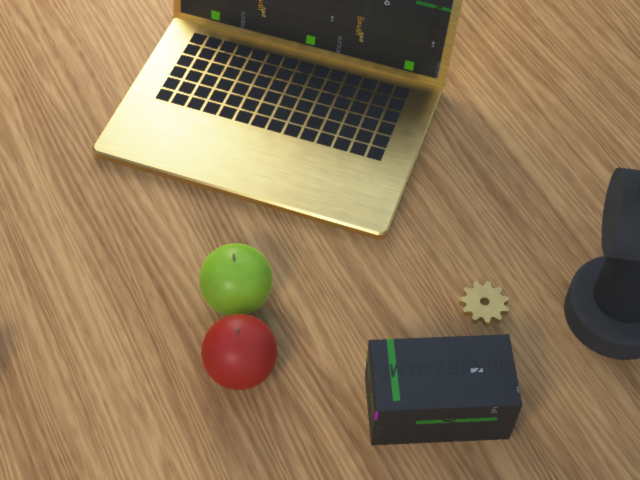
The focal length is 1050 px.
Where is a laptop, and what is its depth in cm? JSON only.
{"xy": [290, 103], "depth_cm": 116.1}
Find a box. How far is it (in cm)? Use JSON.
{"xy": [441, 389], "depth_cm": 89.5}
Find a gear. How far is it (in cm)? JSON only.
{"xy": [481, 310], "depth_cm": 101.4}
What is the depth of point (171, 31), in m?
1.23
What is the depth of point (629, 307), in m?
0.95
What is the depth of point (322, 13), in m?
1.18
